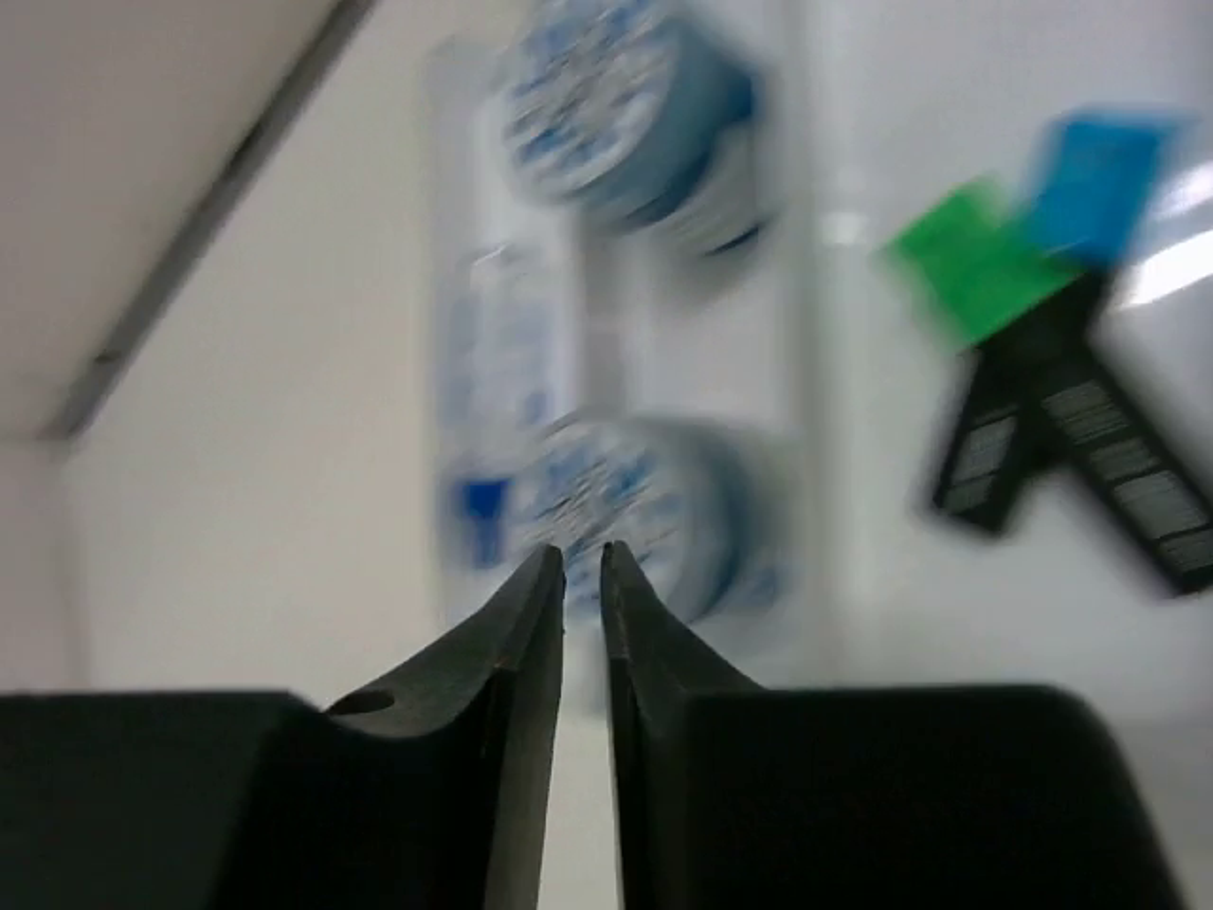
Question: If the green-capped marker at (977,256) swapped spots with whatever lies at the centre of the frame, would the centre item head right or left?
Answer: right

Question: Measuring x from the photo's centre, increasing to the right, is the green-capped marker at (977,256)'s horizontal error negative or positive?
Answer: positive

